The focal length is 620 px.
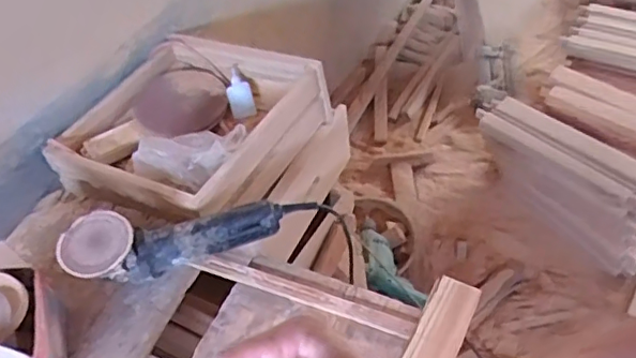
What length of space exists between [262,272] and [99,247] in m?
0.220

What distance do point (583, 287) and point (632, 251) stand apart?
0.154m

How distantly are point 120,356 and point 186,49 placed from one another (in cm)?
62.0

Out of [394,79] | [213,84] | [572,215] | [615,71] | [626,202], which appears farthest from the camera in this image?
[394,79]

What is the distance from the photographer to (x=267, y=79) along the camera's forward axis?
113.1 cm

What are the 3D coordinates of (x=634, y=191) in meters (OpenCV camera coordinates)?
(0.699, 0.027, 1.373)

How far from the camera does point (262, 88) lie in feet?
3.766

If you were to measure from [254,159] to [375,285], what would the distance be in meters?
0.598

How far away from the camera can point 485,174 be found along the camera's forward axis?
1.790 m

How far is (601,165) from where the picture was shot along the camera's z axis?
142.6 cm

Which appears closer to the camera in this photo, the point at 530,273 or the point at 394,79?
the point at 530,273

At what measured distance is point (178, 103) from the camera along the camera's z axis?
1187 mm

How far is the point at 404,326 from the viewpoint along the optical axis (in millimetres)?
809

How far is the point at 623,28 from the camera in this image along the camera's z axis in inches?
68.33

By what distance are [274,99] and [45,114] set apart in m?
0.413

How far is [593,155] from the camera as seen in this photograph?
1.441 meters

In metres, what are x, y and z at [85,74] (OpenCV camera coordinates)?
(-0.430, -0.193, 1.147)

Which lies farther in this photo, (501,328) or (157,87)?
(501,328)

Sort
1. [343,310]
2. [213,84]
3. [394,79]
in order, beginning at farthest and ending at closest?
[394,79] > [213,84] > [343,310]

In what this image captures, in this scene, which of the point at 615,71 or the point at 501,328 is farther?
the point at 615,71

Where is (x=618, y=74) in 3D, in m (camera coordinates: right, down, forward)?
(0.813, -0.282, 1.682)

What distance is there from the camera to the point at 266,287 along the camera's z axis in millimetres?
857

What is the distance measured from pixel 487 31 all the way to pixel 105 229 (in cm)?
157.4
